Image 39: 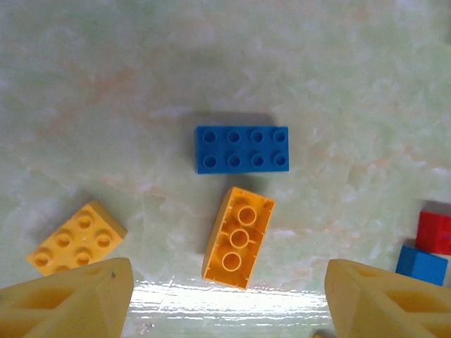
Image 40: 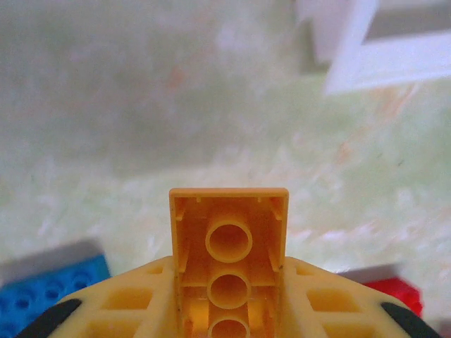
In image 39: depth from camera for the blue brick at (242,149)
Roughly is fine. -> 186 mm
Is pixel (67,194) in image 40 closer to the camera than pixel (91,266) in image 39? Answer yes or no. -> No
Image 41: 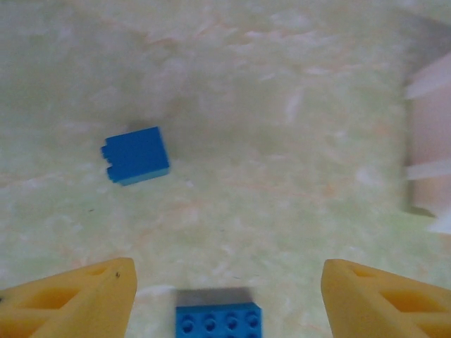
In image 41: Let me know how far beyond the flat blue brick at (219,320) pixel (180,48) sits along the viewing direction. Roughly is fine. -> 54 mm
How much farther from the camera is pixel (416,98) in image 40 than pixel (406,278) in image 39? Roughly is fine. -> 118 mm
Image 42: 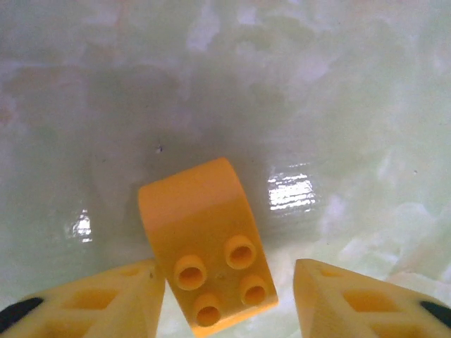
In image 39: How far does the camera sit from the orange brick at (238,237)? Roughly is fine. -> 192 mm
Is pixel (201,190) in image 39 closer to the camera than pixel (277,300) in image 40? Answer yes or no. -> No
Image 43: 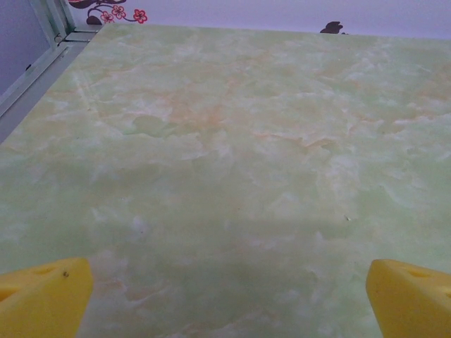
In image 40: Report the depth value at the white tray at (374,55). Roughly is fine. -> 143 mm
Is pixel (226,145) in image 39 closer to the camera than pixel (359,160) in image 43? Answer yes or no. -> Yes
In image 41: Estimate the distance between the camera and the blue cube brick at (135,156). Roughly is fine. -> 196 mm
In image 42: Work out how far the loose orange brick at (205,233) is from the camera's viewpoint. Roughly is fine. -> 81 mm
